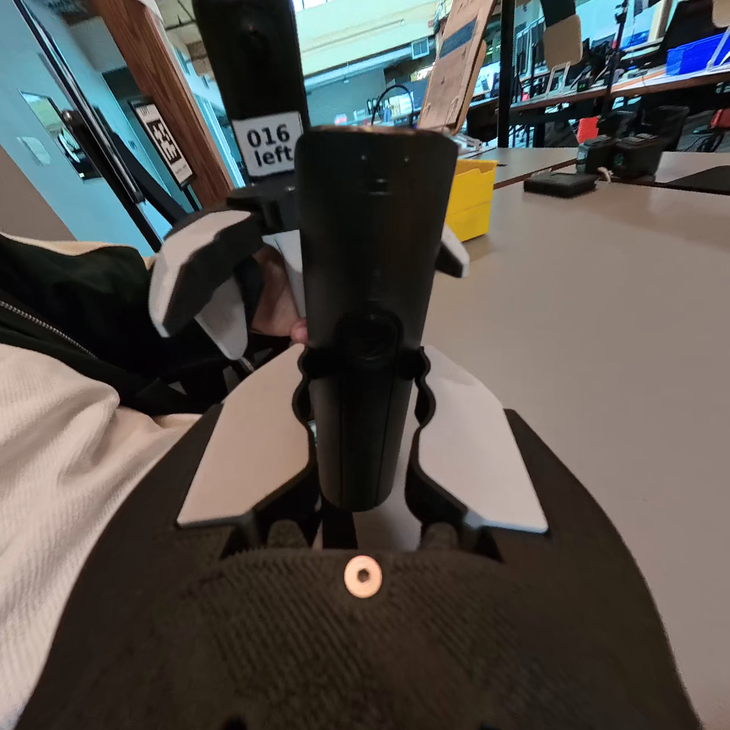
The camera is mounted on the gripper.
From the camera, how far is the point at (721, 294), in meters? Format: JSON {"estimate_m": 0.276}
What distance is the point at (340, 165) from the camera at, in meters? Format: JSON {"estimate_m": 0.077}
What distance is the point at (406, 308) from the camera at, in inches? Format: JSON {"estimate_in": 4.0}
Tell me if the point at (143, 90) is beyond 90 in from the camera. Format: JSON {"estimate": false}
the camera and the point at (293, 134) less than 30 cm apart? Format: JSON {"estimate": true}
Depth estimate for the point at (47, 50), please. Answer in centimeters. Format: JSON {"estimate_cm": 46.3}
